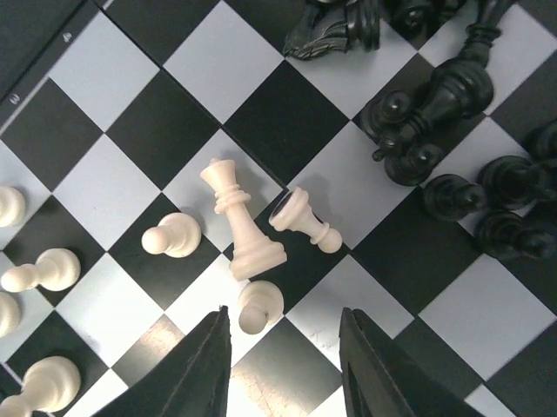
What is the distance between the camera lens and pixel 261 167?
12.0 cm

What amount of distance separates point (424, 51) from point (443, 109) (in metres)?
0.027

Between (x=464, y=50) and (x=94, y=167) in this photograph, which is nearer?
(x=464, y=50)

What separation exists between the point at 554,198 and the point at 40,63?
0.174 meters

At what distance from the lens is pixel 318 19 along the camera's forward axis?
4.33 inches

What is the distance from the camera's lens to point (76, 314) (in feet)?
0.424

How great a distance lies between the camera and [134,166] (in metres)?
0.125

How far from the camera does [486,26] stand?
101 millimetres

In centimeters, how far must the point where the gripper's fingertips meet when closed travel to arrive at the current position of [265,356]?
3.3

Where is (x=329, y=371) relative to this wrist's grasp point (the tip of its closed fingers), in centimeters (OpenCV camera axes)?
(1.6, 2.4, 2.4)

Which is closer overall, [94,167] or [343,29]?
[343,29]

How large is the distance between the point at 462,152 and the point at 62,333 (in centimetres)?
16.0

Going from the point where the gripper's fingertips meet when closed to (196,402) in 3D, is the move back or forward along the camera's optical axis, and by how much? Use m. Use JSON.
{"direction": "back", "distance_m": 0.033}

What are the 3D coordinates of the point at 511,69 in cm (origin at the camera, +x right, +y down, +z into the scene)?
(7.7, -4.6, 11.0)

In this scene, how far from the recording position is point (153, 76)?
123 mm

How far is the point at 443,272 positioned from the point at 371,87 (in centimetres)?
6.7

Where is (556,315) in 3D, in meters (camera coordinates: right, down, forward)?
(0.093, 0.035, 0.111)

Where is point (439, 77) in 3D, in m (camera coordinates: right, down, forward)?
(0.049, -0.039, 0.100)

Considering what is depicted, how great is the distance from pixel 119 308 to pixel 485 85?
0.464 ft

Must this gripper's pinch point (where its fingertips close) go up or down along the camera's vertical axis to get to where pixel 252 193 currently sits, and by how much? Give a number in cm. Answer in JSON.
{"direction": "up", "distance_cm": 3.9}

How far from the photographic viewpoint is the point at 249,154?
0.120 m

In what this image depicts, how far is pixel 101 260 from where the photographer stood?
12.7 cm

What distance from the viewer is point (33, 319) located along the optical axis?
0.431 feet

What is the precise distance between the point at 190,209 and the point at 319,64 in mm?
68
